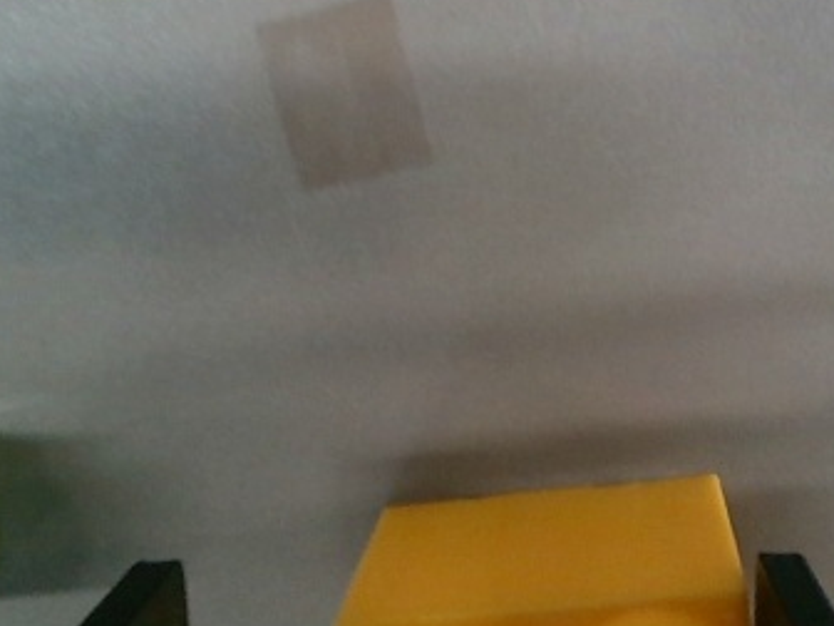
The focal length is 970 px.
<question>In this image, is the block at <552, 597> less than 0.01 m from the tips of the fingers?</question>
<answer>No</answer>
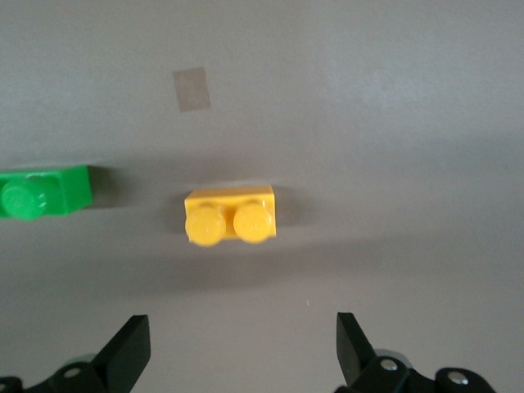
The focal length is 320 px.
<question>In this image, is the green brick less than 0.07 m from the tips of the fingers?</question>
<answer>No</answer>
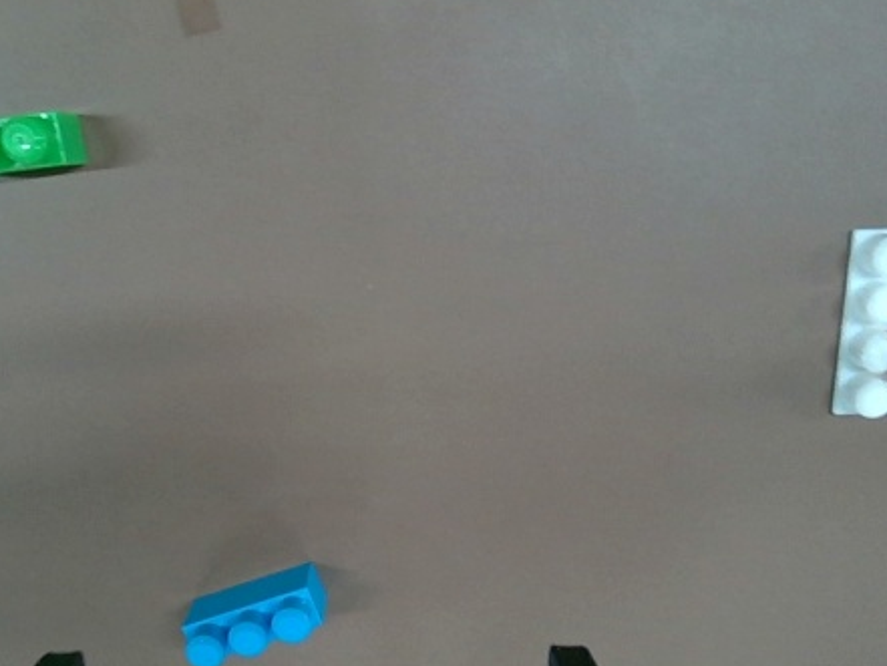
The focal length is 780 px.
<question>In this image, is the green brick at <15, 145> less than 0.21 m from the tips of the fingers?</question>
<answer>No</answer>
